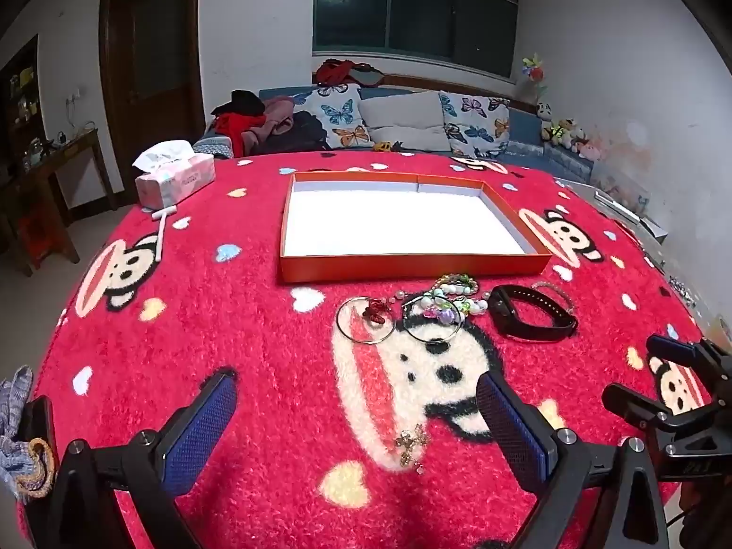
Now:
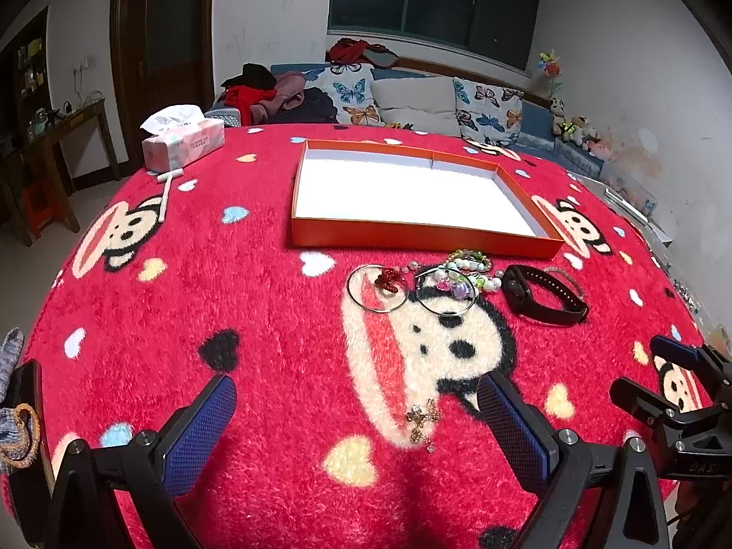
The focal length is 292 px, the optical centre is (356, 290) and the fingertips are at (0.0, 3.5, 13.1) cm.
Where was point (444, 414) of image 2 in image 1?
[433, 437]
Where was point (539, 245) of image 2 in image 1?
[527, 262]
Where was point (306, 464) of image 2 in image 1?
[304, 489]
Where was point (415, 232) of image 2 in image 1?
[402, 261]
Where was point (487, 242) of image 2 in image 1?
[474, 264]
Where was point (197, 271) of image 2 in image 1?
[195, 311]
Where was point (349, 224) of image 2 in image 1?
[336, 259]
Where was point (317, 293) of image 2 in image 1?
[308, 328]
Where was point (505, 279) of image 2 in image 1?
[492, 300]
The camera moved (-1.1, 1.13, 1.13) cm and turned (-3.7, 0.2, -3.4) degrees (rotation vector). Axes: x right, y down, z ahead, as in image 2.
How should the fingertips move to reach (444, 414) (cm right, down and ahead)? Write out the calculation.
In image 1: (433, 437)
Lens distortion: too large to triangulate
Estimated depth ≈ 16.5 cm
Right of the camera ≈ 5.6 cm
Down from the camera ≈ 7.7 cm
Offset = (right, down, depth) − fingertips = (5.6, 7.7, 16.5) − (0.0, 3.5, 13.1) = (5.6, 4.2, 3.4) cm
Between the fingers? no
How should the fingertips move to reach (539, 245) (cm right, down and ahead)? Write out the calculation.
In image 1: (527, 262)
Lens distortion: too large to triangulate
Estimated depth ≈ 27.3 cm
Right of the camera ≈ 20.3 cm
Down from the camera ≈ -5.0 cm
Offset = (right, down, depth) − fingertips = (20.3, -5.0, 27.3) − (0.0, 3.5, 13.1) = (20.3, -8.5, 14.2) cm
Between the fingers? no
